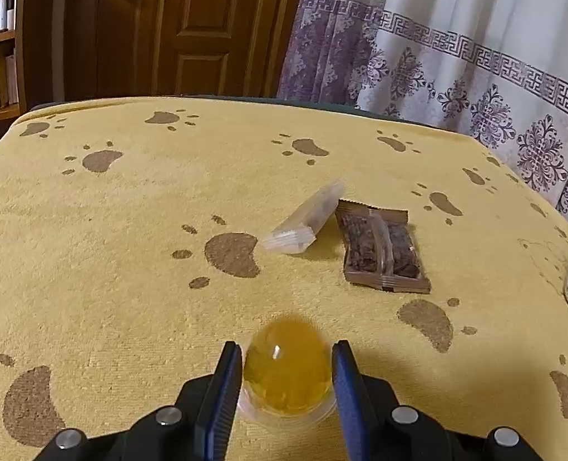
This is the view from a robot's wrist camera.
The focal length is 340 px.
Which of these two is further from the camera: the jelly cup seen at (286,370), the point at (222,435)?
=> the jelly cup seen at (286,370)
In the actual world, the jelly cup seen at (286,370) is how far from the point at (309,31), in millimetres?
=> 983 millimeters
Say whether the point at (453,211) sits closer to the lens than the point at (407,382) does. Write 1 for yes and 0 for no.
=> 0
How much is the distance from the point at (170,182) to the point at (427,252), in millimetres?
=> 228 millimeters
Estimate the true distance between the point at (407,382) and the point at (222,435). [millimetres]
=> 137 millimeters
